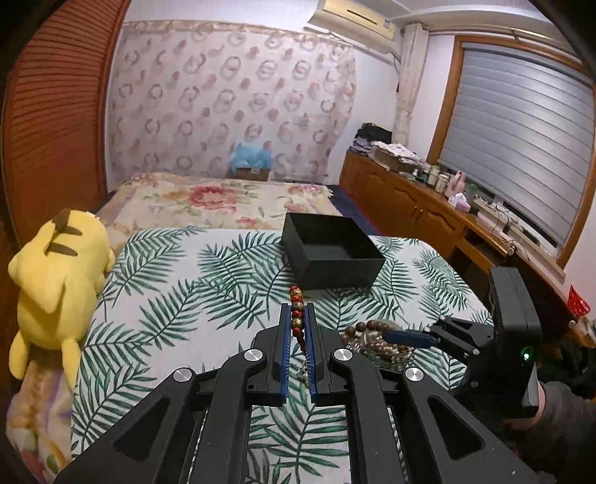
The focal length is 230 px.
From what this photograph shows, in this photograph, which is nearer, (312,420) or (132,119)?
(312,420)

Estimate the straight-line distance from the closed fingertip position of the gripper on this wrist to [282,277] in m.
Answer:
0.203

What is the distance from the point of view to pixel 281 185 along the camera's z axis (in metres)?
1.422

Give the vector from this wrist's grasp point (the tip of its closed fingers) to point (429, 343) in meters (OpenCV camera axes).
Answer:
(0.133, 0.055, 0.060)

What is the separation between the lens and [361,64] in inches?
64.79

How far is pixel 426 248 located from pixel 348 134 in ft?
6.657

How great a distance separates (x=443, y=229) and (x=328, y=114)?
4.892 ft

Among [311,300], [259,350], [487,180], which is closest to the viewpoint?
[259,350]

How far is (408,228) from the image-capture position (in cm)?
156.4

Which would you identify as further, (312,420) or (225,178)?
(225,178)

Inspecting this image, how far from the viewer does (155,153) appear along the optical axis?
1.627 metres

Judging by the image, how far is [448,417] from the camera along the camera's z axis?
0.042 m

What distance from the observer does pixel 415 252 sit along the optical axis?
19.21 inches

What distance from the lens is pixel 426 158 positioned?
1.757 metres

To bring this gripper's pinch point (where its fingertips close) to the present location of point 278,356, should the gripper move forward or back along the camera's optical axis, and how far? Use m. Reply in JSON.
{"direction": "back", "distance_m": 0.052}

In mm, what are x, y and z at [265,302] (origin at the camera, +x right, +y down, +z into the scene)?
(-42, 62, 288)

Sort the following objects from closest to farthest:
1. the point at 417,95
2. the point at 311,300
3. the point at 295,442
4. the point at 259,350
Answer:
the point at 259,350
the point at 295,442
the point at 311,300
the point at 417,95

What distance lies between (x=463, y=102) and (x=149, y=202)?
2.448m

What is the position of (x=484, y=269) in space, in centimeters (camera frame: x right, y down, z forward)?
(108.3, 9.3, 99.8)

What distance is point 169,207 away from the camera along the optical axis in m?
0.955

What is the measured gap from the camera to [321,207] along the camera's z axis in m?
1.336

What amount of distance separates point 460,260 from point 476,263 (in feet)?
0.794

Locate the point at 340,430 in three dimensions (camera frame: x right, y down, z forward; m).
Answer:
(0.041, 0.169, 0.169)

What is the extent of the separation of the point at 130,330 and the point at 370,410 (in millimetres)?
262

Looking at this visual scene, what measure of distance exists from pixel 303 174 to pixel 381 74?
1.449 meters

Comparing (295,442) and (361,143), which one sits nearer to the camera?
(295,442)

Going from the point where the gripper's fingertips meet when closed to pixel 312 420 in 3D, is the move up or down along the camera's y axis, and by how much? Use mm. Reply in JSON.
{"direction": "down", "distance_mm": 123}
